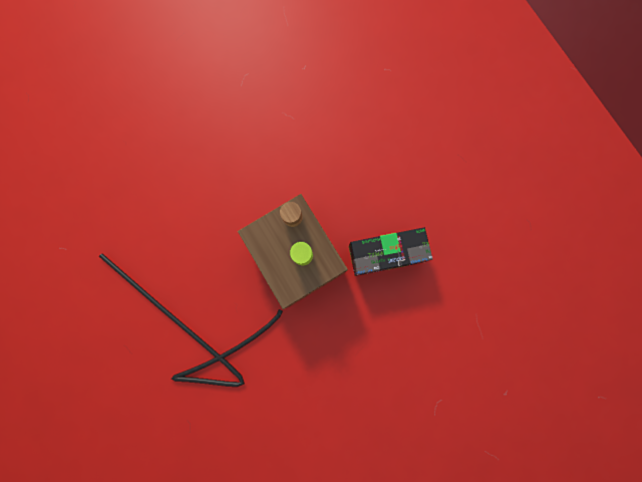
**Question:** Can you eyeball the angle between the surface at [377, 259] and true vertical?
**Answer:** 90°

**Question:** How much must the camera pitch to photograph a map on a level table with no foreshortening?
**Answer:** 8°

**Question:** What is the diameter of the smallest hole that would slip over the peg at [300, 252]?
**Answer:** 1.8 centimeters

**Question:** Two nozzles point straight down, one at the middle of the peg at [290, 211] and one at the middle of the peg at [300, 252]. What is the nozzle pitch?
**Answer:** 3.6 centimeters

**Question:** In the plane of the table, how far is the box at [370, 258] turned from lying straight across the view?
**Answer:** 11°

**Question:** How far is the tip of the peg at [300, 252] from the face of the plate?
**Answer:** 2.3 centimeters

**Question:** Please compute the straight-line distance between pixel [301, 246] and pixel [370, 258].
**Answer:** 7.2 centimeters

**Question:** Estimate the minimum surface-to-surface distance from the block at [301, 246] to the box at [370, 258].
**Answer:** 0.8 centimeters

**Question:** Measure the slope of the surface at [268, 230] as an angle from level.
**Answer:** 0°

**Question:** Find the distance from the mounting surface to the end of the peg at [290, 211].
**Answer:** 2.1 centimeters

